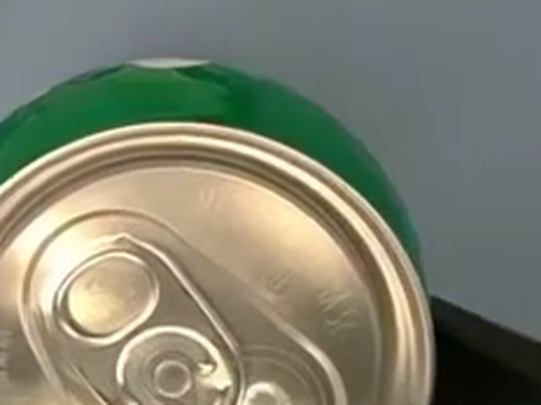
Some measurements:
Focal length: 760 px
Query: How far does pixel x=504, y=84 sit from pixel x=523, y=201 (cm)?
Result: 3.1 cm.
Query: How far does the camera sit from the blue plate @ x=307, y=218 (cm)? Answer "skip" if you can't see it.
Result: skip
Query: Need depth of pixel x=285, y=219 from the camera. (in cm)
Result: 8.5 cm.
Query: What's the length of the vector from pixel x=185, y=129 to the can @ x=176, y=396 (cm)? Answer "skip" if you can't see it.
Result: 3.0 cm.
